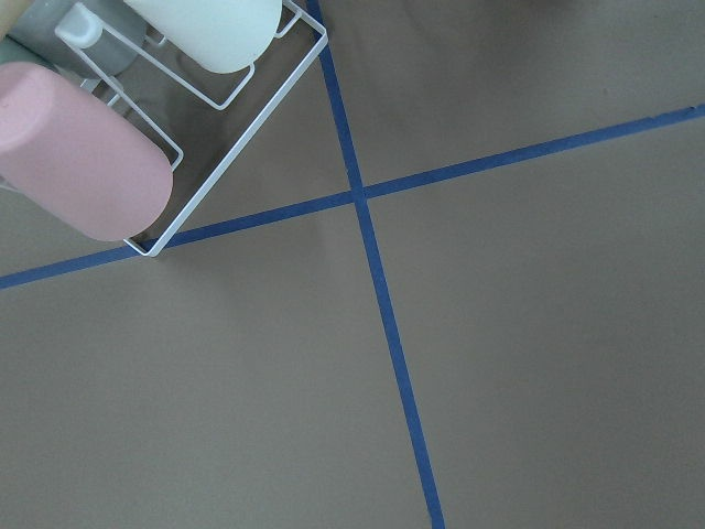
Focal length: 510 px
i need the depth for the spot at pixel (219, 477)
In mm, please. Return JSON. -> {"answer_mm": 396}
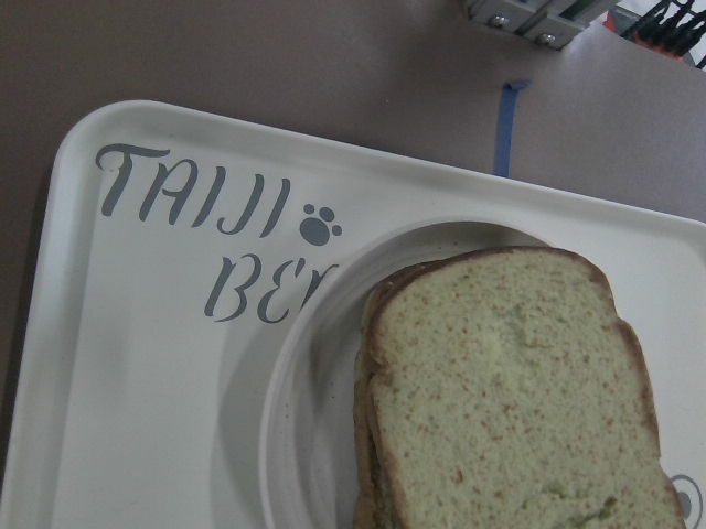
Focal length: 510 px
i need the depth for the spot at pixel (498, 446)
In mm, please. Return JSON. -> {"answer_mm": 190}
